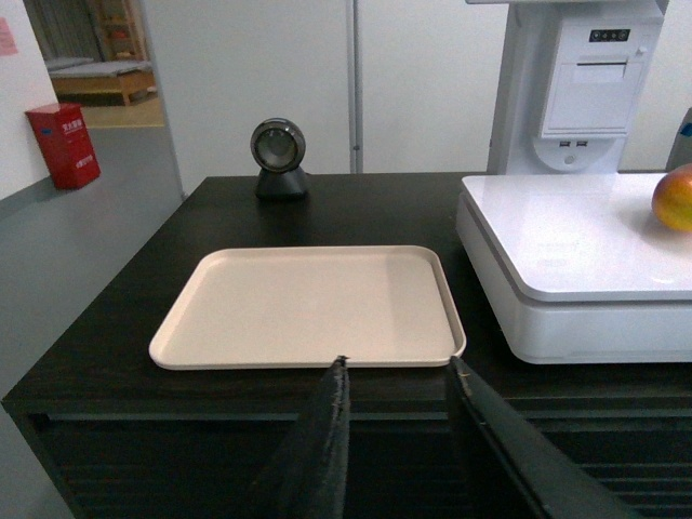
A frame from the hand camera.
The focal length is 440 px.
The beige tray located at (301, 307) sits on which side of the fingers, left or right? left
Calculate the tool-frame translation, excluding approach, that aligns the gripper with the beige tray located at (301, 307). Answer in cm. 6.8 to the left and 21.2 down
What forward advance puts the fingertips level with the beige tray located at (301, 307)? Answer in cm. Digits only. 31.8
